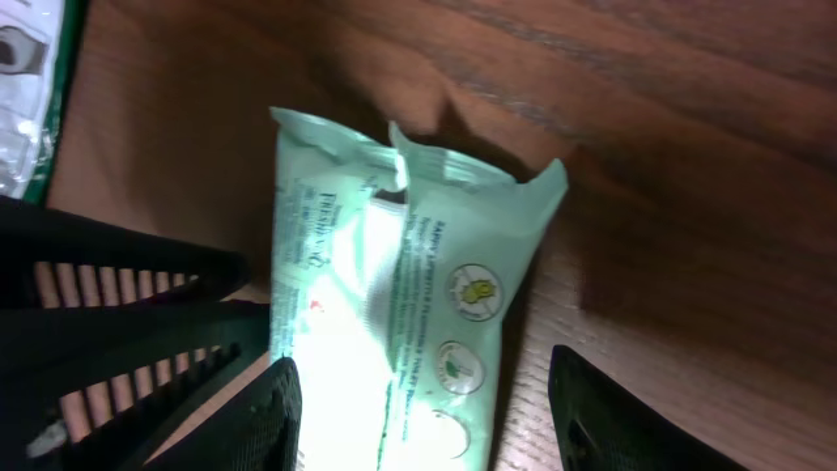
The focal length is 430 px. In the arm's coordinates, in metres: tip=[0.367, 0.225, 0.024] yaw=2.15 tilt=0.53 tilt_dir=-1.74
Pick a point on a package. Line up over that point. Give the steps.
Package: at (411, 224)
Going straight down, the gripper lands at: (435, 367)
Offset right in the image ≈ -0.006 m
Offset up in the image ≈ 0.036 m
Image right, in the arm's axes = (cos(yaw), sin(yaw)) = (cos(2.15), sin(2.15)) = (-0.547, 0.837)
Image up, in the arm's axes = (-sin(yaw), cos(yaw)) = (-0.837, -0.547)
Move = offset right × image right + offset up × image up = -0.006 × (-0.547, 0.837) + 0.036 × (-0.837, -0.547) = (-0.027, -0.025) m
New position = tip + move = (0.367, 0.225) + (-0.027, -0.025) = (0.340, 0.200) m
Length of the move = √((-0.027)² + (-0.025)²) = 0.037 m
Lined up already (within 0.02 m)? 0.037 ≥ 0.02, so no
